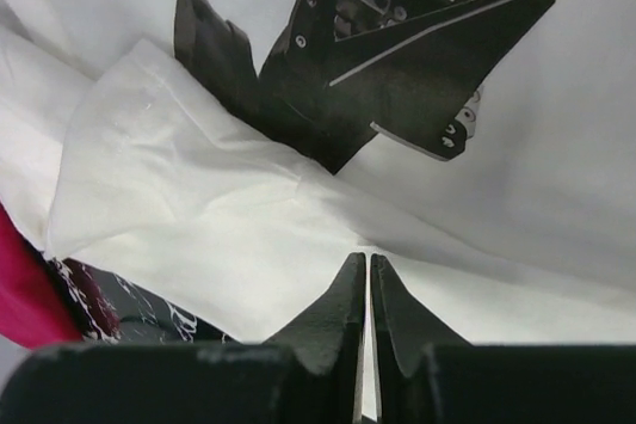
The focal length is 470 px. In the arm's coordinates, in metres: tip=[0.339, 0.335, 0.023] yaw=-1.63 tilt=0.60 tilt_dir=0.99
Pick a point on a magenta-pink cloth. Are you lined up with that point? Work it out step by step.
Magenta-pink cloth: at (26, 312)
Going straight down, the gripper lands at: (381, 248)
Offset right in the image: about -0.317 m
Offset up in the image: about -0.180 m
Image right, in the arm's axes = (cos(yaw), sin(yaw)) = (cos(-1.63), sin(-1.63)) = (-0.059, -0.998)
Image up, in the arm's axes = (-sin(yaw), cos(yaw)) = (0.998, -0.059)
Move = offset right * image right + offset up * image up = -0.317 * (-0.059, -0.998) + (-0.180) * (0.998, -0.059) = (-0.161, 0.327) m
Target = tip + move = (0.339, 0.335) + (-0.161, 0.327) = (0.178, 0.662) m
Length of the move = sqrt((-0.161)^2 + 0.327^2) = 0.364 m
Lined up (within 0.02 m)? 0.364 >= 0.02, so no
